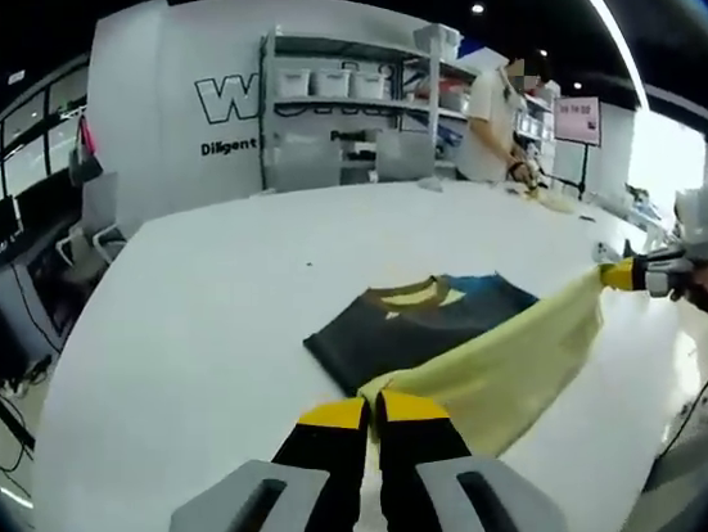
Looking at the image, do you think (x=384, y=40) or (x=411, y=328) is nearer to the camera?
(x=411, y=328)

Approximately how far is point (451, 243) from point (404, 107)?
7.179ft

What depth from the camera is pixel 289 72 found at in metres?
1.642

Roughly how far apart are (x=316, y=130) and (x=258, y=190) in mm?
827

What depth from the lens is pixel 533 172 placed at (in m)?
1.058

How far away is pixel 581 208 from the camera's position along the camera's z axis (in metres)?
1.095

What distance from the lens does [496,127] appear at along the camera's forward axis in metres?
1.165

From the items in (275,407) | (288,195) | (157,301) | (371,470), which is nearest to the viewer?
(371,470)

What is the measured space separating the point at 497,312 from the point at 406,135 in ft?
7.421

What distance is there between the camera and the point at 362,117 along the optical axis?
8.572 feet

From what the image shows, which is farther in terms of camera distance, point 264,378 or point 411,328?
point 411,328

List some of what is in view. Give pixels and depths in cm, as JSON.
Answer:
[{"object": "folded garment", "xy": [422, 319], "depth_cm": 33.6}, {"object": "broad white table", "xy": [197, 312], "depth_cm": 35.0}]

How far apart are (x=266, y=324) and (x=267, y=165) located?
1.840 metres

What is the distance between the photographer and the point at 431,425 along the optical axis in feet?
0.249

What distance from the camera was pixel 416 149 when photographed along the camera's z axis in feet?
7.524

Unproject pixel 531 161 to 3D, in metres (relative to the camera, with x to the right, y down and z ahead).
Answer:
(0.875, -0.526, 1.074)

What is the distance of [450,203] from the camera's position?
0.879m

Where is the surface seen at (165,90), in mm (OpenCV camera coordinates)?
(-1653, -1544, 1580)
